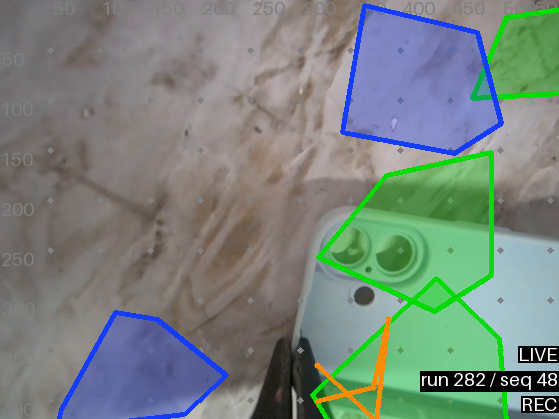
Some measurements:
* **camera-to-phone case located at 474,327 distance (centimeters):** 9
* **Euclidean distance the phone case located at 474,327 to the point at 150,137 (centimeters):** 14
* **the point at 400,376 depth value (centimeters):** 9
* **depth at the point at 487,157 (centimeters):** 9
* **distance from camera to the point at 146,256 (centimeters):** 9
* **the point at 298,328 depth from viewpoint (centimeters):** 9
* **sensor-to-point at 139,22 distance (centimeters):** 8
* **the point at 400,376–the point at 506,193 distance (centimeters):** 9
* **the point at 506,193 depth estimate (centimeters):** 9
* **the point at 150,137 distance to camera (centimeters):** 8
